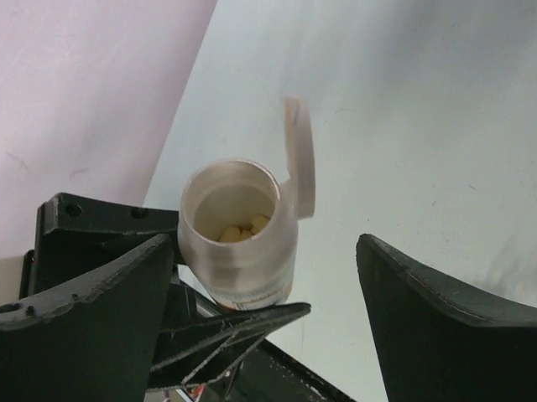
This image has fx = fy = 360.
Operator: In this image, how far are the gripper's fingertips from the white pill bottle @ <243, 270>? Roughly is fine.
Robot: 2 cm
